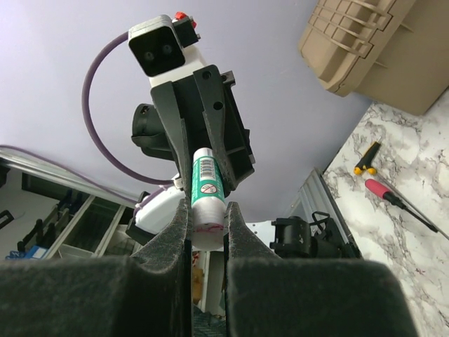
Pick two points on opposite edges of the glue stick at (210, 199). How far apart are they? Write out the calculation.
Real size ≈ 1.8 cm
Edge pixels: (191, 199), (224, 199)
Size in the image = 224 − 191 = 33 px
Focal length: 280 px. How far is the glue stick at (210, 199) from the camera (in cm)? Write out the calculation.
Depth = focal length × real size / size in the image = 280 × 1.8 / 33 = 15.3 cm
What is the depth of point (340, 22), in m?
0.402
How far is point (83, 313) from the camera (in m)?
0.030
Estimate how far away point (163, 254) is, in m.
0.079
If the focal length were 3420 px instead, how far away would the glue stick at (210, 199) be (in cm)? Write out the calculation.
Depth = focal length × real size / size in the image = 3420 × 1.8 / 33 = 186.5 cm
